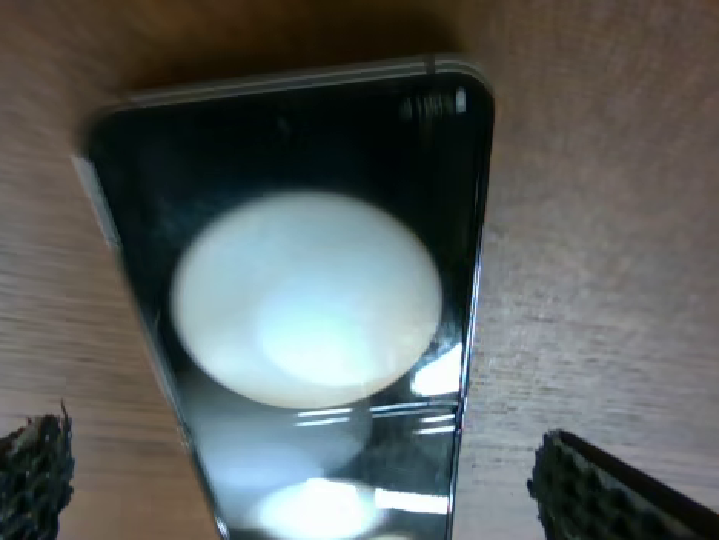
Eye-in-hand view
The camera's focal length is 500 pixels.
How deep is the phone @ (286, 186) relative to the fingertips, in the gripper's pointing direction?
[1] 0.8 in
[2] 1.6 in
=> [1]
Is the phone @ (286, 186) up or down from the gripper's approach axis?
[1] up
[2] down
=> [1]
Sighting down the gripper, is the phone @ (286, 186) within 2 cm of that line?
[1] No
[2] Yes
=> [1]
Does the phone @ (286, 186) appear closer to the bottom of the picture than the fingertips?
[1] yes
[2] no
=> [2]
